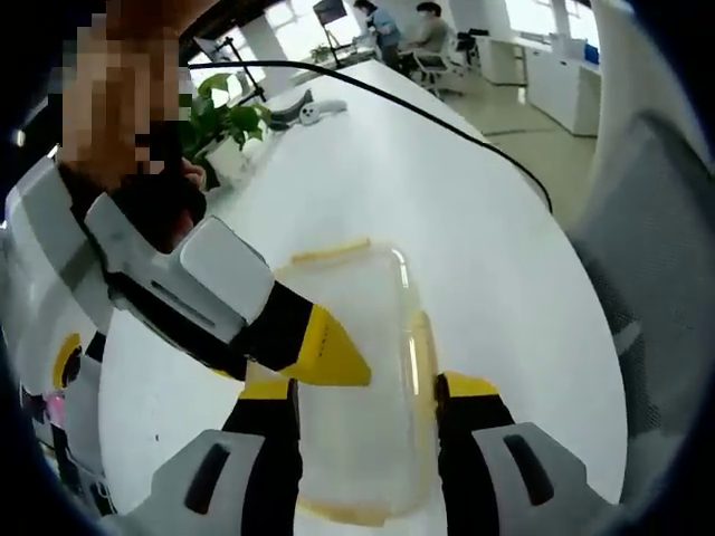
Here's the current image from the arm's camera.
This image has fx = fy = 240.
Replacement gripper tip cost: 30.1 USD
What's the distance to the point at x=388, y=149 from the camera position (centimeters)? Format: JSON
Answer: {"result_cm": 35.7}
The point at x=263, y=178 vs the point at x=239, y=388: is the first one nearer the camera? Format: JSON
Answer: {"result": false}
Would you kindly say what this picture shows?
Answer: It shows a wide-angle view of yellow-tipped grippers around a clear rectangular container with yellow edges on a white table in an office-like room.
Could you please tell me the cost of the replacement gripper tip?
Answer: 30.1 USD
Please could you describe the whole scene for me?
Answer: A long white table fills the middle of the view, with a clear container, yellow-tipped grippers and a leafy green plant at or near it. A grey mesh surface is on the right, and a black cable crosses over the table. In the background, two people are near bright windows, with white desks and an office chair around them.
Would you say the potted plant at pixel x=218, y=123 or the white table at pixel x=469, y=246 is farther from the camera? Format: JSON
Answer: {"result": "potted plant"}
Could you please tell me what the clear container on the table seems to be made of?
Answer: Clear plastic, it seems
